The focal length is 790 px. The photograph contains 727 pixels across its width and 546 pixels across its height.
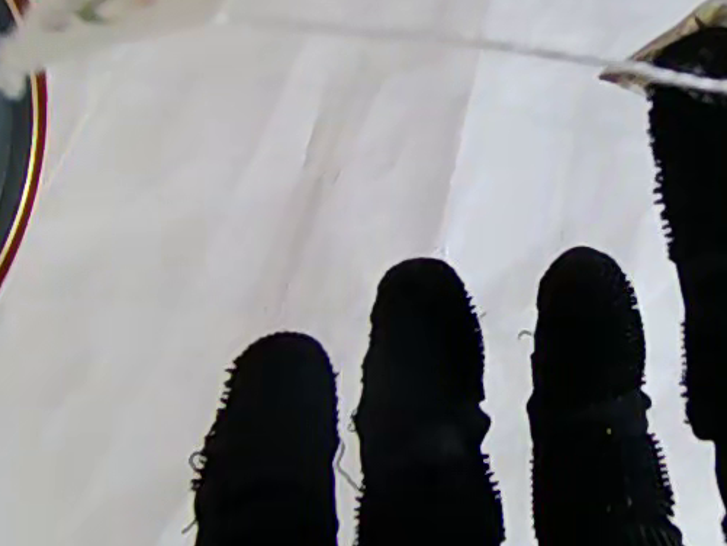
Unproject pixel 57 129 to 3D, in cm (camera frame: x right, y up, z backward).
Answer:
(-15.4, 7.7, -47.6)

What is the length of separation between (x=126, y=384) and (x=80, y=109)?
0.570 feet

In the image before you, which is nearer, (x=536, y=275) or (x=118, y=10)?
(x=536, y=275)

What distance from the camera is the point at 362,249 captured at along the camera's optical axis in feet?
1.324

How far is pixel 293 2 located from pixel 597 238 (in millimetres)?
245

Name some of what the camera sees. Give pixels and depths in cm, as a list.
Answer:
- paper tag (99, 9): 52.4 cm

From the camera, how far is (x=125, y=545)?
1.139 ft

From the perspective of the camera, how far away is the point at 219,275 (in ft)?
1.341

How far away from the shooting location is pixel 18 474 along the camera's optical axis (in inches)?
14.62

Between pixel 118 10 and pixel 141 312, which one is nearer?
pixel 141 312

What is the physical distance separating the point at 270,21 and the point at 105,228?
0.515 ft

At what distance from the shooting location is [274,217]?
422 mm

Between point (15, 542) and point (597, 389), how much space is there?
11.89 inches

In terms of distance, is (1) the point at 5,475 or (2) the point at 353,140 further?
(2) the point at 353,140

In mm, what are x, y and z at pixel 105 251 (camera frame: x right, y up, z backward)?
(-116, 11, -427)

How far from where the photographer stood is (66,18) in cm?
52.4

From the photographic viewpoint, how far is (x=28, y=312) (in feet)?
1.356

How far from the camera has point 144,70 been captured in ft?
1.610
